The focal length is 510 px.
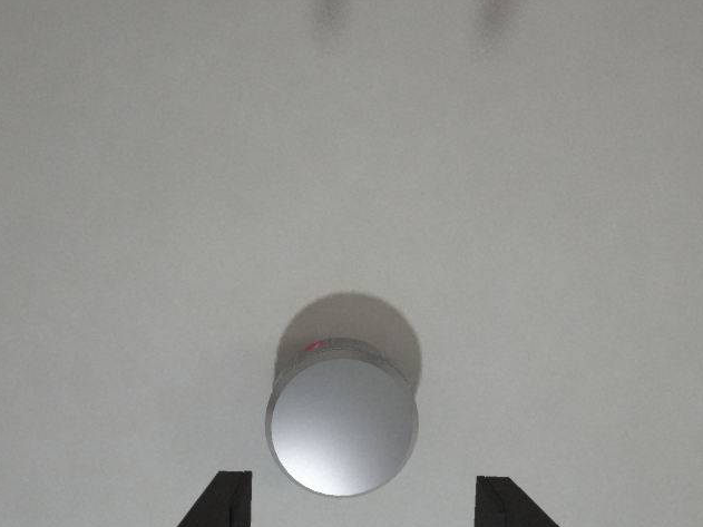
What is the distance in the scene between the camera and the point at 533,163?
302 millimetres

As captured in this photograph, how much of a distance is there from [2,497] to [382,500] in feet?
0.760

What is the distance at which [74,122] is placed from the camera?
11.40 inches

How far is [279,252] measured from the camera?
301 millimetres

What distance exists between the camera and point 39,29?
28.4 cm

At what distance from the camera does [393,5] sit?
0.290 m

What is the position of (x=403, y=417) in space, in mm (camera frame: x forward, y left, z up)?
(277, -28, -84)

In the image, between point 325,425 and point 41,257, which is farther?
point 41,257

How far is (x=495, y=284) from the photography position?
1.011ft

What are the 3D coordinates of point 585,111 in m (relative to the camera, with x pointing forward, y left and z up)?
(0.300, -0.138, 0.089)

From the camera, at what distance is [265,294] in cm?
30.3

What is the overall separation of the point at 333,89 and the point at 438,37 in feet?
0.221

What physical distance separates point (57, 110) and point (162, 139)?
0.198ft

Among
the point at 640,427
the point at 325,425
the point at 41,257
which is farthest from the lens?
the point at 640,427

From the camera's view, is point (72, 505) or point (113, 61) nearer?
point (113, 61)

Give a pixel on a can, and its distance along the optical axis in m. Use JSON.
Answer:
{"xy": [341, 418], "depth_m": 0.276}

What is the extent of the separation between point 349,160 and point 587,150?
142 millimetres

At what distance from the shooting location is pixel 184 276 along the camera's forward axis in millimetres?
300
